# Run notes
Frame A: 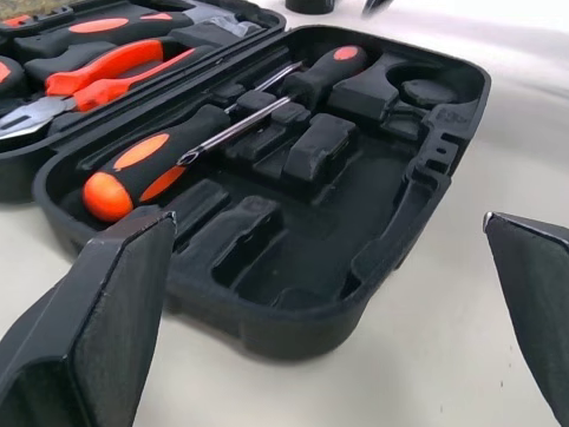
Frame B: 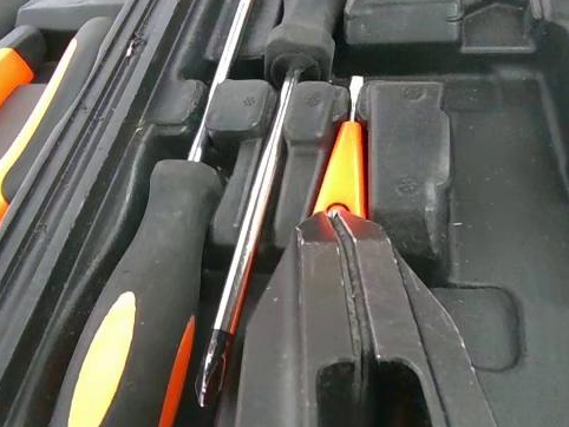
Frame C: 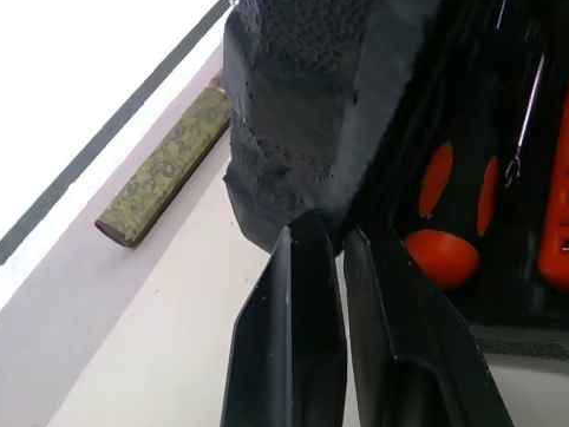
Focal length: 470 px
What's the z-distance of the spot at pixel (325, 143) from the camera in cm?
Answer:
~8.7 cm.
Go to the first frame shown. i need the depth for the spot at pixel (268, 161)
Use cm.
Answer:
~22.5 cm.
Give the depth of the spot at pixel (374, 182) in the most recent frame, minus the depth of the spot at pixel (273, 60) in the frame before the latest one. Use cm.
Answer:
-4.8 cm.
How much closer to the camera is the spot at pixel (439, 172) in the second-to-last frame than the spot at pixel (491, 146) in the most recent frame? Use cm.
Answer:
2.6 cm.
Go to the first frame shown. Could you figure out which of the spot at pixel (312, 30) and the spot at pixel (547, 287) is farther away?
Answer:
The spot at pixel (312, 30).
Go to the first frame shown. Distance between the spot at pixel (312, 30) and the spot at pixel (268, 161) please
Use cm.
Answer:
~15.2 cm.
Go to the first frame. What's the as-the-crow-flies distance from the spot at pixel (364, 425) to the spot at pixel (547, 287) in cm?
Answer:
~8.2 cm.
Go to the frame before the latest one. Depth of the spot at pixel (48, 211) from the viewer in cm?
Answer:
~11.5 cm.
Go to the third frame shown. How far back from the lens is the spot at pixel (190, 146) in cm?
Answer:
~40.3 cm.
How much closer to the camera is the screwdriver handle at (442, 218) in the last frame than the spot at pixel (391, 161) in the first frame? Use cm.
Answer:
12.3 cm.
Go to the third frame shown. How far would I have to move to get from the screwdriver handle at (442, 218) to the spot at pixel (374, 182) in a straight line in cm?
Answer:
~3.8 cm.
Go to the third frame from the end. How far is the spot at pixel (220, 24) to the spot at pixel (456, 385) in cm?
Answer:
~29.5 cm.
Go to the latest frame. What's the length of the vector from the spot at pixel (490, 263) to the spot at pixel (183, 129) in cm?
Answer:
~33.3 cm.
